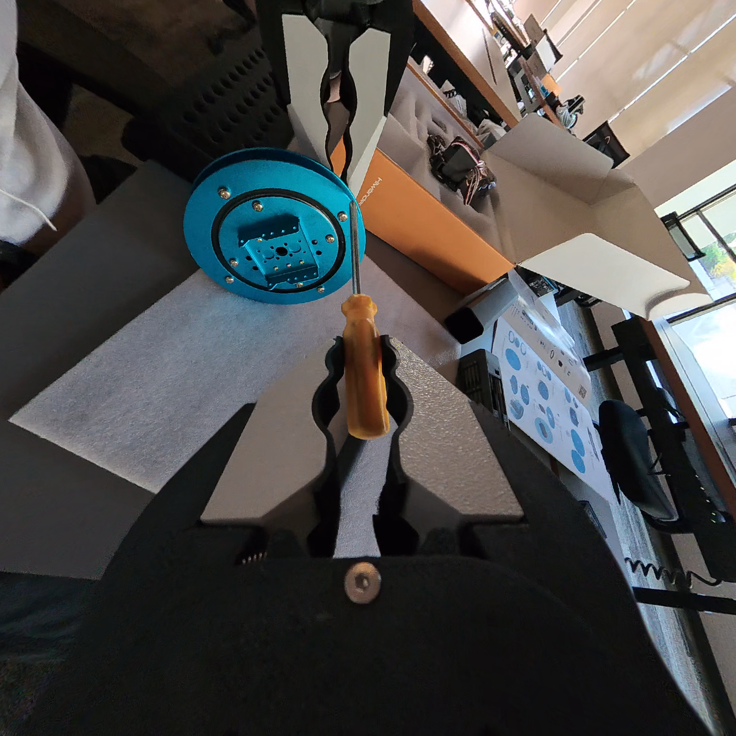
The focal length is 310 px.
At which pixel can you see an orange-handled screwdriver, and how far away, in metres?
(364, 382), 0.129 metres

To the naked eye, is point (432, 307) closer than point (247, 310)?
No

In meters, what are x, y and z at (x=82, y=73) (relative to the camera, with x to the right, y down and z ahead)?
(-0.324, -0.336, 0.351)

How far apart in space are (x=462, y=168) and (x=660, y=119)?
18.681 feet

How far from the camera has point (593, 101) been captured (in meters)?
4.837

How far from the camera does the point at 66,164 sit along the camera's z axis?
221 mm

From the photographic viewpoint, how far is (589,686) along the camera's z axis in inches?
1.57

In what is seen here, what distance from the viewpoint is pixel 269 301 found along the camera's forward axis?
0.851 ft

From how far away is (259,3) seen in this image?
6.72 inches

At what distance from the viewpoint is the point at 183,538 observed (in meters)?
0.060

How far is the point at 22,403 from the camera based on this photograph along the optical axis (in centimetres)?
15.9

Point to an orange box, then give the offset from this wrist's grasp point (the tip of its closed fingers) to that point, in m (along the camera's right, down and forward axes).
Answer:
(422,227), offset (0.071, -0.166, 0.239)

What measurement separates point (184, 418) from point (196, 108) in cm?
29.2

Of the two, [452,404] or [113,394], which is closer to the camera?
[452,404]

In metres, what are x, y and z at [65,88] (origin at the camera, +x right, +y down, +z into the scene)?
(-0.377, -0.348, 0.385)

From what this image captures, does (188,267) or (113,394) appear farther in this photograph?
(188,267)

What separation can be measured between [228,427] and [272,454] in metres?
0.018

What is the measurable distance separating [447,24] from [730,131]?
12.792ft

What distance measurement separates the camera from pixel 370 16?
0.602 ft
